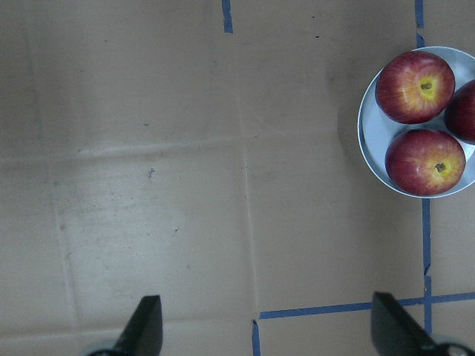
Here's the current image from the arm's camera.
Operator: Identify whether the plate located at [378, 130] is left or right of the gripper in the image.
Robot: Looks like right.
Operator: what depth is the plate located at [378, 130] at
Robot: I'd estimate 43 centimetres.
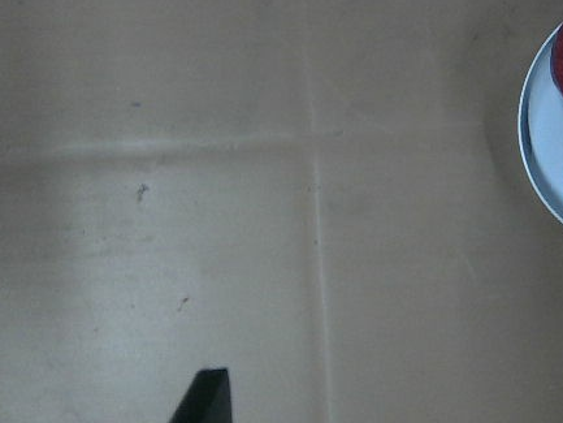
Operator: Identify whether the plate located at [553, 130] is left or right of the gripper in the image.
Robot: Looks like right.
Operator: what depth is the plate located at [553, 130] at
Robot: I'd estimate 42 centimetres.
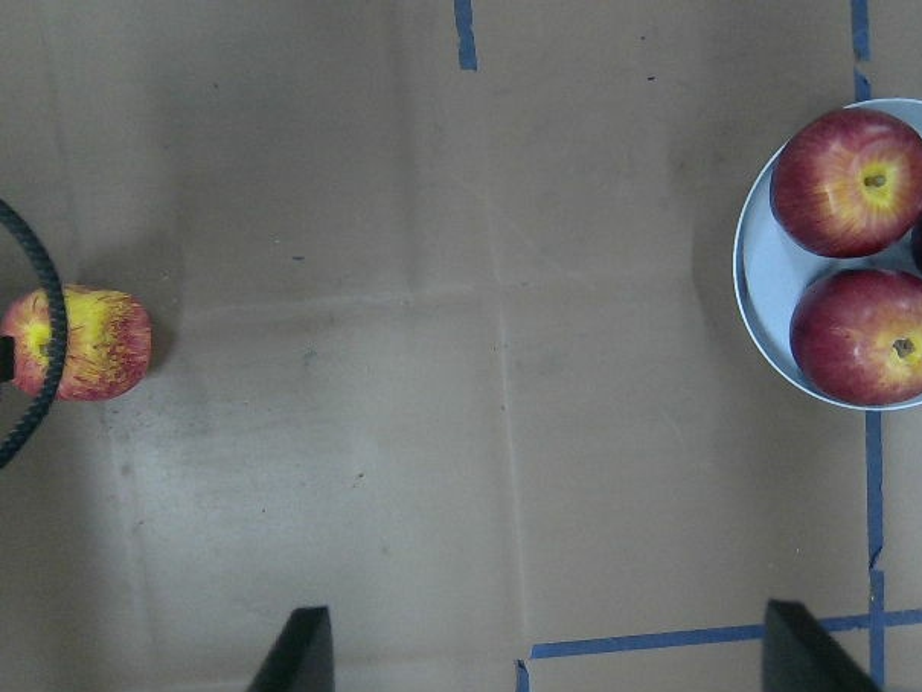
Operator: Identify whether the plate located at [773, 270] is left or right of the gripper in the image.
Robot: Looks like right.
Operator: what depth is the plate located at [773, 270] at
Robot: I'd estimate 43 centimetres.
